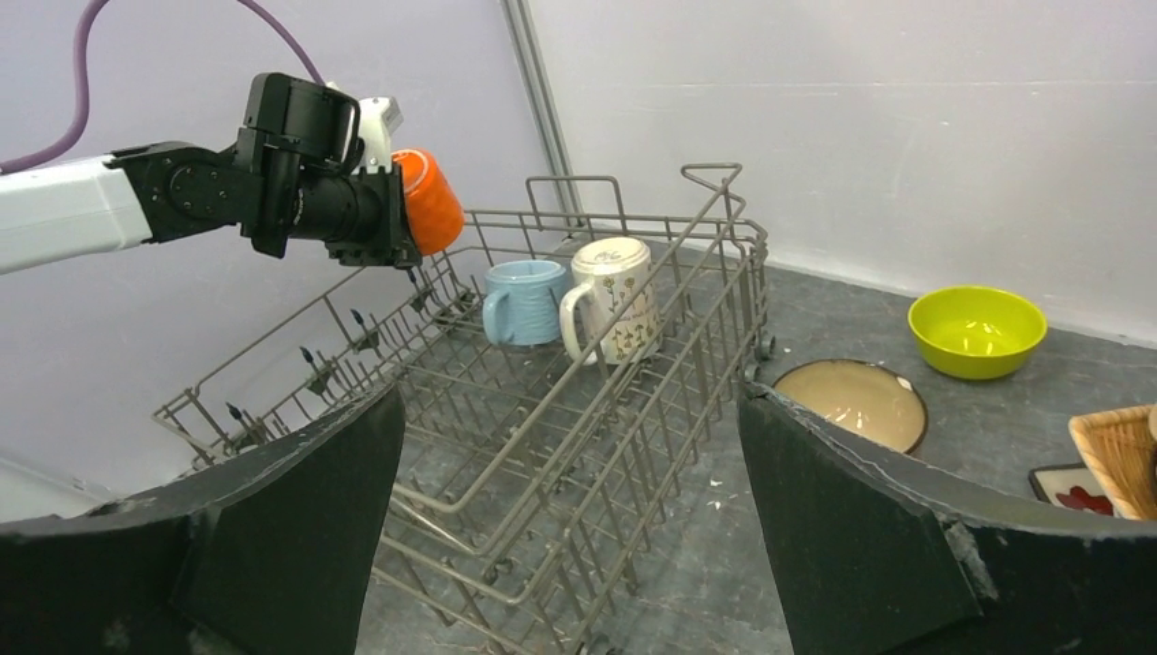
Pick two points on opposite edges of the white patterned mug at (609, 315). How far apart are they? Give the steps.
Physical size ≈ 13.8 cm
Edges: (609, 238), (609, 362)
Size in the image = 362 - 238 = 124 px
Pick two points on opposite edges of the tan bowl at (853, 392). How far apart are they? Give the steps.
Physical size ≈ 11.6 cm
Edges: (799, 366), (925, 429)
Size in the image = √((925 - 799)² + (429 - 366)²) = 141 px
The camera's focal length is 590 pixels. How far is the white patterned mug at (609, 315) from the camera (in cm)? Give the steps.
Distance = focal length × physical size / size in the image = 590 × 13.8 / 124 = 65.7 cm
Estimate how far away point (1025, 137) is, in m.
0.560
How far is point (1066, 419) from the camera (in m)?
0.515
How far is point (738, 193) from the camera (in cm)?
83.0
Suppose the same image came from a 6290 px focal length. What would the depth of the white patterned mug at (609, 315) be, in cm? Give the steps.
Distance = focal length × physical size / size in the image = 6290 × 13.8 / 124 = 700.0 cm
